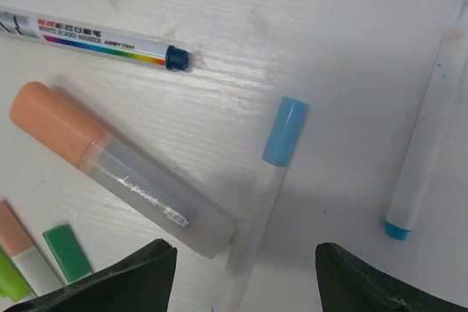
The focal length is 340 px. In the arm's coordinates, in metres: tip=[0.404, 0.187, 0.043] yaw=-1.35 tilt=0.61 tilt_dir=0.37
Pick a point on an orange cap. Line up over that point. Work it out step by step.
Orange cap: at (41, 112)
Going straight down, the gripper lands at: (250, 228)
Error right in the image ≈ -0.094 m
Error up in the image ≈ 0.057 m
Image right, in the arm's axes = (cos(yaw), sin(yaw)) = (cos(-1.35), sin(-1.35)) = (0.219, -0.976)
Image up, in the arm's axes = (-sin(yaw), cos(yaw)) = (0.976, 0.219)
Move = error right * image right + error up * image up = -0.094 * (0.219, -0.976) + 0.057 * (0.976, 0.219) = (0.035, 0.104) m
New position = tip + move = (0.404, 0.187) + (0.035, 0.104) = (0.439, 0.291) m
Length of the move = sqrt(0.035^2 + 0.104^2) = 0.110 m
Lined up before the move (within 0.02 m)? 0.110 >= 0.02, so no
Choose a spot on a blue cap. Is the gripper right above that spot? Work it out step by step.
Blue cap: at (285, 130)
Going straight down, the gripper lands at: (250, 228)
Error right in the image ≈ 0.016 m
Error up in the image ≈ 0.050 m
Image right, in the arm's axes = (cos(yaw), sin(yaw)) = (cos(-1.35), sin(-1.35)) = (0.219, -0.976)
Image up, in the arm's axes = (-sin(yaw), cos(yaw)) = (0.976, 0.219)
Move = error right * image right + error up * image up = 0.016 * (0.219, -0.976) + 0.050 * (0.976, 0.219) = (0.052, -0.005) m
New position = tip + move = (0.404, 0.187) + (0.052, -0.005) = (0.456, 0.182) m
Length of the move = sqrt(0.052^2 + (-0.005)^2) = 0.052 m
Lined up (within 0.02 m)? 0.052 >= 0.02, so no
